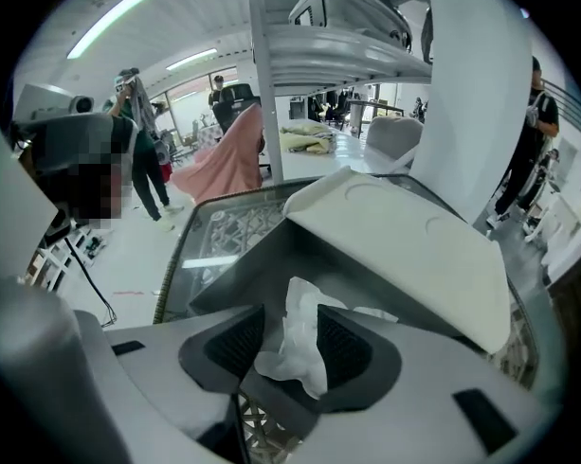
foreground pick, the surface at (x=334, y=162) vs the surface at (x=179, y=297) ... The surface at (x=179, y=297)
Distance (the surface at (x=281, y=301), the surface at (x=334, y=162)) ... 0.562 m
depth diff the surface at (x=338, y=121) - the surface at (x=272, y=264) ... 3.389 m
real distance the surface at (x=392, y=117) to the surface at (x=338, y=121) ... 4.234 m
